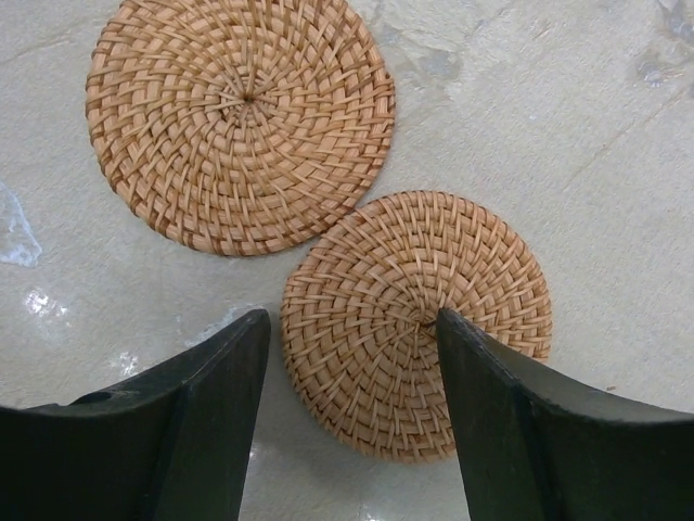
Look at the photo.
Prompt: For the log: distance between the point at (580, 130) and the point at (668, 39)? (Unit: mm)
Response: 54 mm

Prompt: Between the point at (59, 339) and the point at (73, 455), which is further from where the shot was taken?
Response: The point at (59, 339)

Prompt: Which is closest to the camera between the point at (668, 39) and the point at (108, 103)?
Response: The point at (108, 103)

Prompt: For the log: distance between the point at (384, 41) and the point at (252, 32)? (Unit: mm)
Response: 49 mm

